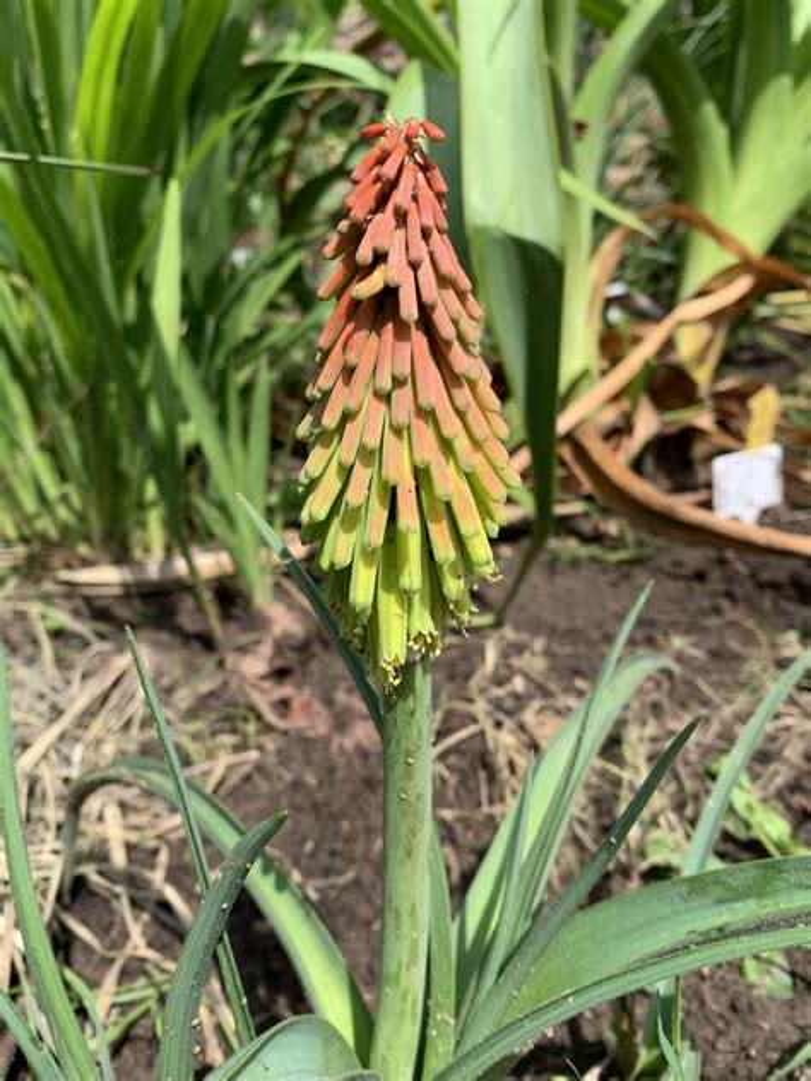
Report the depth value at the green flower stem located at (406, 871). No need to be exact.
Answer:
45 centimetres
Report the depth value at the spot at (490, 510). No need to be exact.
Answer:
42 centimetres
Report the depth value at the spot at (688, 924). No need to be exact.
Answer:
45 centimetres
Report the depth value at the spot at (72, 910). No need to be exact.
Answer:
62 centimetres
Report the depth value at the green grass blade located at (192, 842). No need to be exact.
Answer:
45 centimetres
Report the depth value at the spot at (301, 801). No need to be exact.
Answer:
67 centimetres
